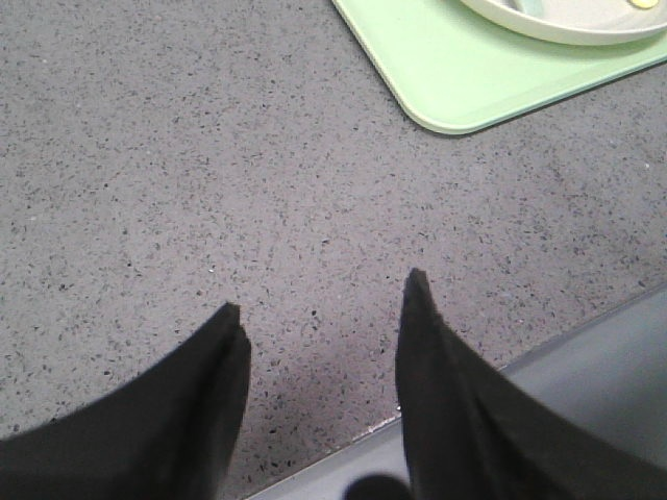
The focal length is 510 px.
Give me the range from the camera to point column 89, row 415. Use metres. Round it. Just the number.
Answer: 0.07
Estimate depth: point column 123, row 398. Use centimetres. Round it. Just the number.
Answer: 8
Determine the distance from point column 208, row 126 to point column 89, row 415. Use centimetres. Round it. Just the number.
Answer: 26
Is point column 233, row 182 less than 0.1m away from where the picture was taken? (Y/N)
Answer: N
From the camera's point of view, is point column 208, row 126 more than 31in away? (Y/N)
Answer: N
